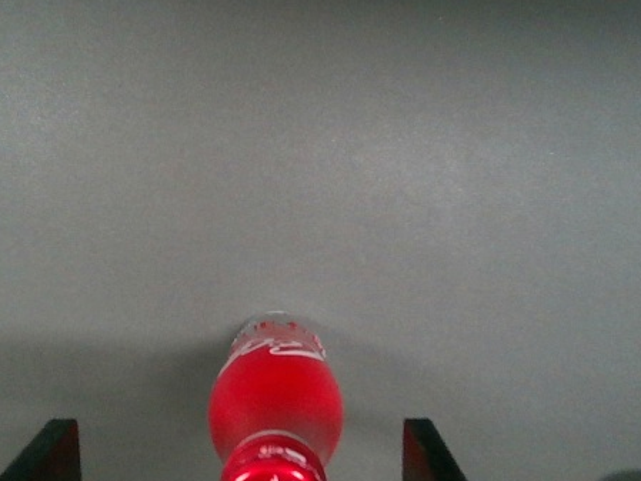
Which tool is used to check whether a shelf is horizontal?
A spirit level

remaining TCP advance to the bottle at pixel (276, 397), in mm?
20 millimetres

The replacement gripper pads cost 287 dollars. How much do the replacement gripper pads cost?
287 dollars

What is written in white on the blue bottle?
The bottle is red, not blue.

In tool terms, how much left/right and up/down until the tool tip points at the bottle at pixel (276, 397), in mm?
right: 12 millimetres, up: 1 millimetre

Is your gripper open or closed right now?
Your gripper is open, with its two fingers apart.

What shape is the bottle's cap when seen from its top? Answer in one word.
Round

